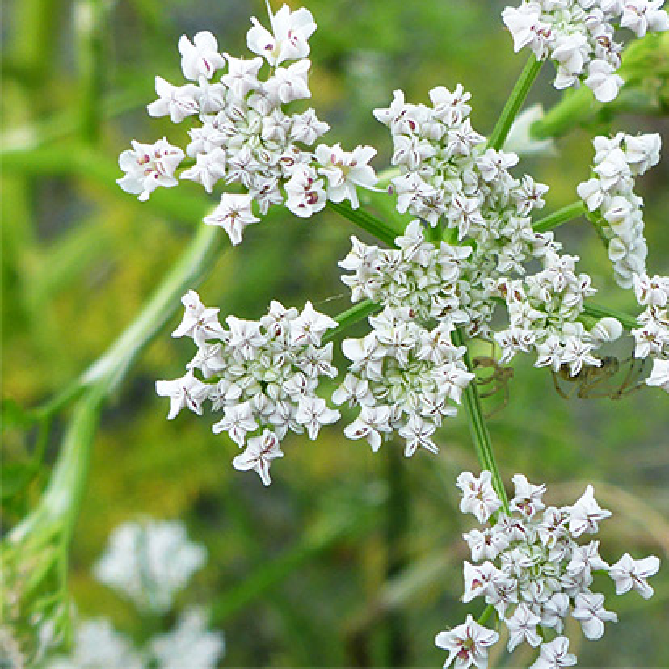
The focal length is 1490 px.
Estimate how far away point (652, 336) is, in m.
0.143
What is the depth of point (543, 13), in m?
0.146
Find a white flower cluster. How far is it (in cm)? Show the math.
Position in the image: (458, 273)
Edges: (432, 448), (467, 96)
Size in pixels = √((467 - 432)² + (448 - 96)²) = 354 px
Real size ≈ 3.4 cm
Depth = focal length · real size / size in pixels = 1490 · 3.4 / 354 = 14.3 cm
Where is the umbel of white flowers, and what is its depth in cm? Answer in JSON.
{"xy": [432, 254], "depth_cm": 14.3}
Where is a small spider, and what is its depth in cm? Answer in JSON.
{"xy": [601, 378], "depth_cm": 14.9}
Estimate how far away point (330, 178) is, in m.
0.140
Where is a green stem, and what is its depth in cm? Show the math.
Position in the image: (480, 424)
Edges: (456, 330), (506, 511)
Size in pixels = √((506 - 456)² + (511 - 330)²) = 188 px
Real size ≈ 1.8 cm
Depth = focal length · real size / size in pixels = 1490 · 1.8 / 188 = 14.3 cm
